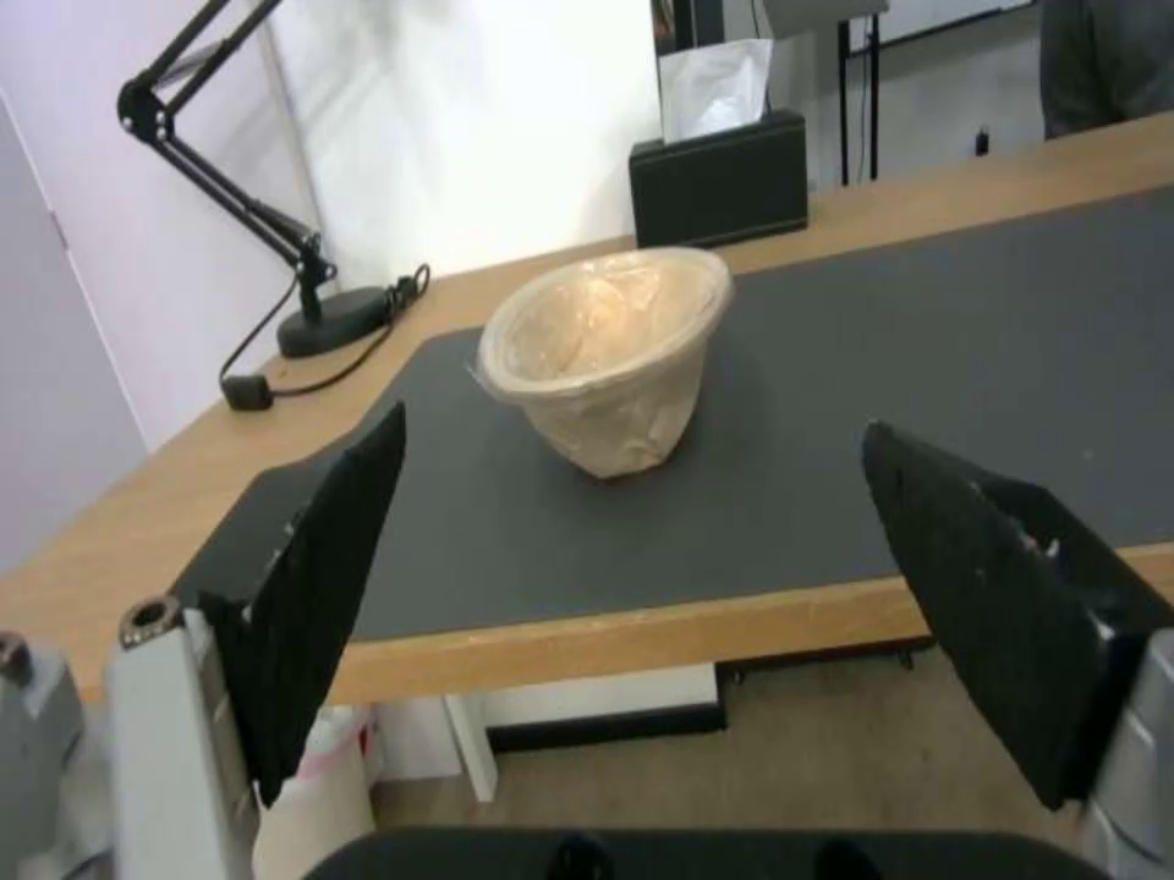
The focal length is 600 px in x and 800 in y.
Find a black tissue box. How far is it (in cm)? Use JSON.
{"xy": [723, 187], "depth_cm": 67.7}
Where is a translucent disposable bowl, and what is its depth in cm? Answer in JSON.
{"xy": [593, 346], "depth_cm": 42.2}
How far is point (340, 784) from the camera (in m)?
1.05
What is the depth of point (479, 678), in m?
0.29
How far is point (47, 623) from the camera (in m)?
0.37
